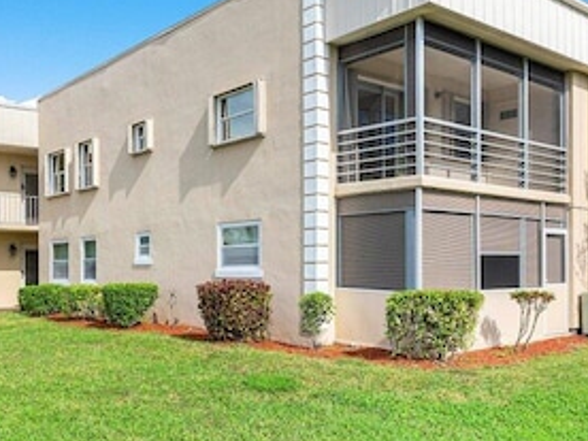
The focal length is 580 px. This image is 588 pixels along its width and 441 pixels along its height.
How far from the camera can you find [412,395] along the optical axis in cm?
707

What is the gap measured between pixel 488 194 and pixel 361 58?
3.45 meters

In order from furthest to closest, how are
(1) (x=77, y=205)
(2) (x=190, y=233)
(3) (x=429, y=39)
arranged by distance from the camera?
(1) (x=77, y=205), (2) (x=190, y=233), (3) (x=429, y=39)

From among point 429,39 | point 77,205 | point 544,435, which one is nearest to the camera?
point 544,435

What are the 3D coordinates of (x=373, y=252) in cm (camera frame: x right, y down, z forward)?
(136, 60, 1072)

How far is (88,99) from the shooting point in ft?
56.8

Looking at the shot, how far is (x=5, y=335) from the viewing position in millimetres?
11629

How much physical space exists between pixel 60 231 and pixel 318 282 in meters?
10.7

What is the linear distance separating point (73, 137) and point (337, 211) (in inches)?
406

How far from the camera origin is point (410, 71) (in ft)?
35.4

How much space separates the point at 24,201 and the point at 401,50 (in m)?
14.6

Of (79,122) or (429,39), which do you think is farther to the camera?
(79,122)

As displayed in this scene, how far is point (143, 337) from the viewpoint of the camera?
38.1ft

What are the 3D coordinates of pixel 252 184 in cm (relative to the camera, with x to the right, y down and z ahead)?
(-93, -72, 1224)

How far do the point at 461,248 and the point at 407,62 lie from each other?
3375mm

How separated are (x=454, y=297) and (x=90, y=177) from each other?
38.0 feet

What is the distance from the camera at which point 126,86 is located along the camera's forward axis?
15.9 m

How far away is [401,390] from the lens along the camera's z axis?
7.28 metres

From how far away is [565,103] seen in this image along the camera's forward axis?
13824 mm

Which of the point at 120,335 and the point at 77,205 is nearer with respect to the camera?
the point at 120,335

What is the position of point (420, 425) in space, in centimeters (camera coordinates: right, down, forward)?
(122, 203, 583)

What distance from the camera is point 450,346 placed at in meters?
9.39
